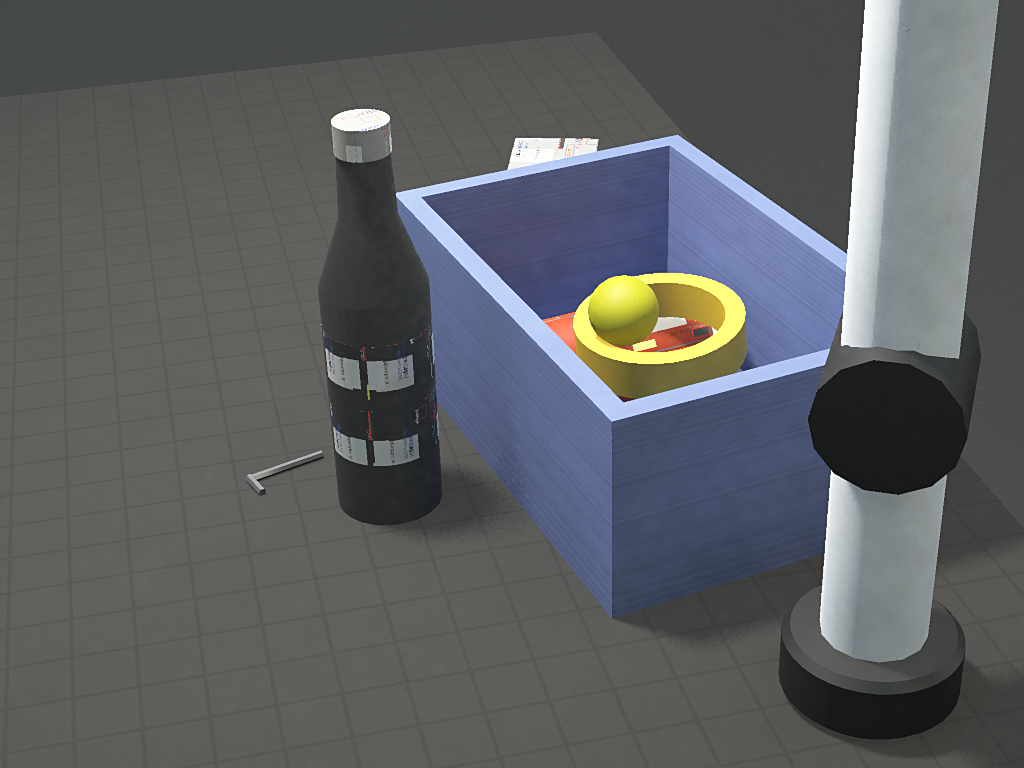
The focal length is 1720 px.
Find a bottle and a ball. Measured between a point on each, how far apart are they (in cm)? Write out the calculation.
Bottle: at (377, 337), depth ≈ 90.6 cm
Ball: at (623, 310), depth ≈ 94.8 cm
Difference in the image plane ≈ 13.3 cm
Depth difference = 94.8 − 90.6 = 4.2 cm
Total distance = √(difference in the image plane² + depth difference²) = √(13.3² + 4.2²) = 13.9 cm
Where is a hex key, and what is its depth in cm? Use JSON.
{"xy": [280, 469], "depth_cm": 101.5}
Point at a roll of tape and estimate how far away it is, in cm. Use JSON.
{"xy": [678, 364], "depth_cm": 94.3}
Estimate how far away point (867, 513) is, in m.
0.761
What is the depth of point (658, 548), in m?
0.880
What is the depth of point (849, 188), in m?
3.004
